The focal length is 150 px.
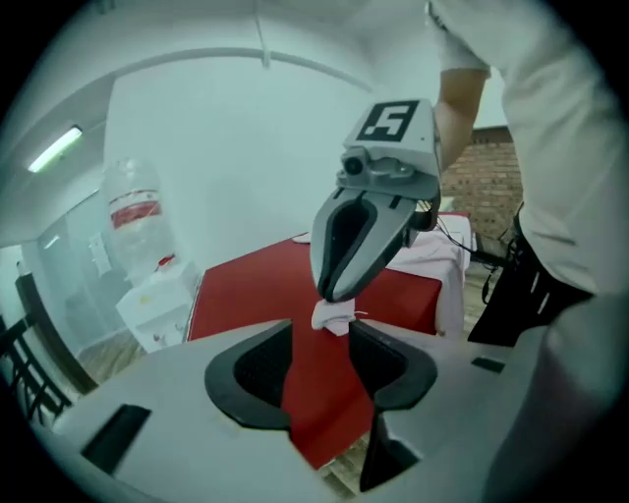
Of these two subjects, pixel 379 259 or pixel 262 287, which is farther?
pixel 262 287

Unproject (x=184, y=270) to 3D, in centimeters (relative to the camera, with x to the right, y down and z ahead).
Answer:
(-48.9, 8.0, 43.1)

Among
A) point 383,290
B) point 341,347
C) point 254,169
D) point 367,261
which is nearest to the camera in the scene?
point 367,261

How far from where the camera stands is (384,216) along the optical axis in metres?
0.12

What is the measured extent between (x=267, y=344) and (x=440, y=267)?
0.33 meters

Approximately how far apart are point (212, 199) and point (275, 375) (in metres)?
0.82

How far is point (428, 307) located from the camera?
0.630 ft

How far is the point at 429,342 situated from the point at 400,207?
4.17 inches

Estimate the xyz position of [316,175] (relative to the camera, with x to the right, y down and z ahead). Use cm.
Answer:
(-1.0, -49.9, 94.9)

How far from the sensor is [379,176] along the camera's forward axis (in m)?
0.12

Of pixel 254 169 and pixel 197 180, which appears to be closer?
pixel 197 180

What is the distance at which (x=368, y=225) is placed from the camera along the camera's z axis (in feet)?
0.41

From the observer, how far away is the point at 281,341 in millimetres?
77

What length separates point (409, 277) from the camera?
270 millimetres

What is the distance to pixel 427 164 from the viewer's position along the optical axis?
0.10 meters

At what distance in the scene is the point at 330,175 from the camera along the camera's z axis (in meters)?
1.01

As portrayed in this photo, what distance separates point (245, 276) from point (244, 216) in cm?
40.1

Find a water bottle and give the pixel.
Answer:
(138, 211)
